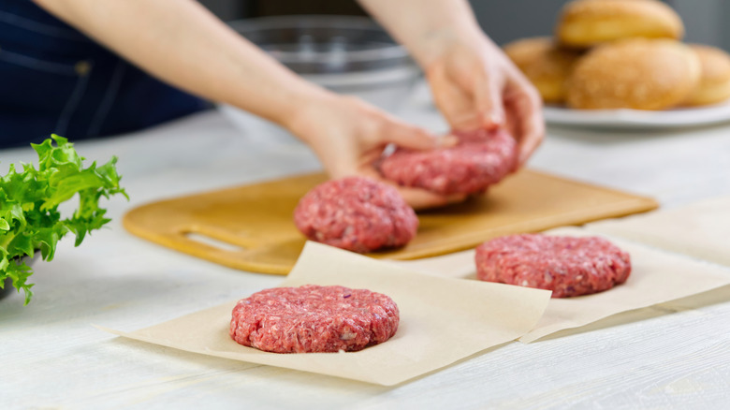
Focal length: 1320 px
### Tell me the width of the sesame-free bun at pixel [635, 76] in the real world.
3.9 inches.

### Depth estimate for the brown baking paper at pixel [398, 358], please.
27.1 inches.

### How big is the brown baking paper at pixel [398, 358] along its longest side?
9.6 inches.

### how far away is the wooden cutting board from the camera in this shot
34.8 inches.

